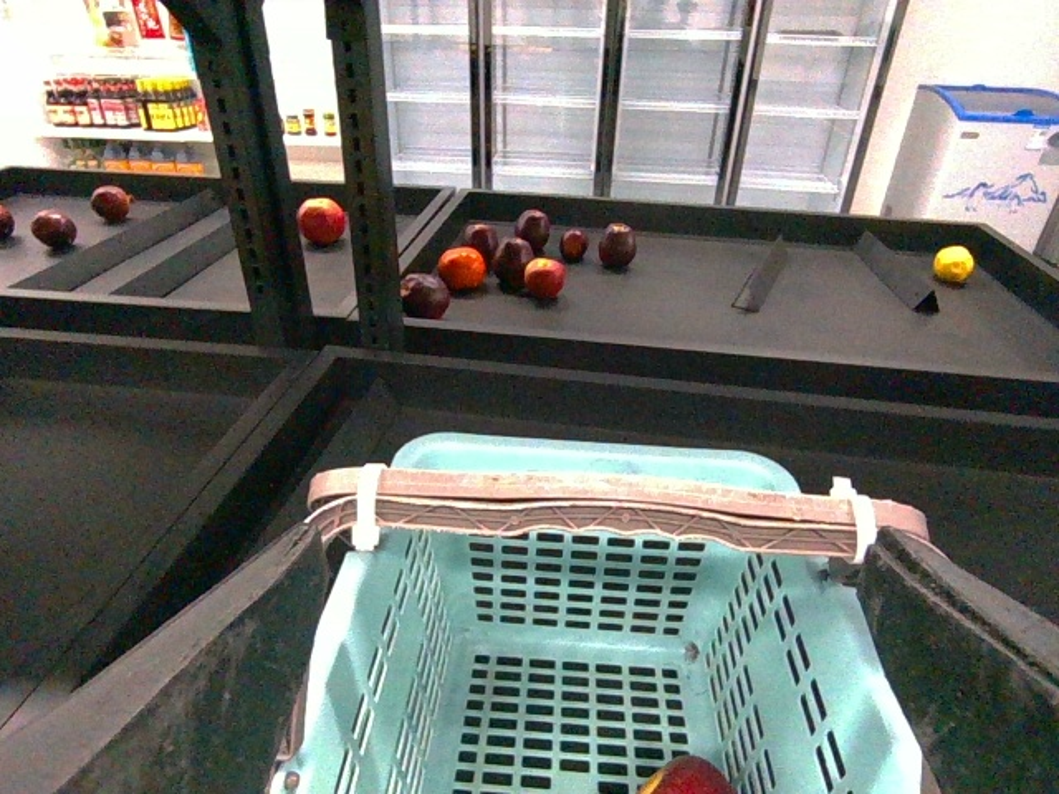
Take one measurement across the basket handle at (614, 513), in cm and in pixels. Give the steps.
Physical size: about 27.0 cm
Endpoints: (308, 506), (925, 522)
Size in the image = sqrt((925 - 308)^2 + (522 - 506)^2) = 617 px
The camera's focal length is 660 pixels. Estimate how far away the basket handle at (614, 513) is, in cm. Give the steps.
Distance = focal length * physical size / size in the image = 660 * 27.0 / 617 = 28.9 cm
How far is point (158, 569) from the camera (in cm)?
55.0
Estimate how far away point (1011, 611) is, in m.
0.075
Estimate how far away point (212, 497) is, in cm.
63.1
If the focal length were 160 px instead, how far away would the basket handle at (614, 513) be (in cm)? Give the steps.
Distance = focal length * physical size / size in the image = 160 * 27.0 / 617 = 7.0 cm
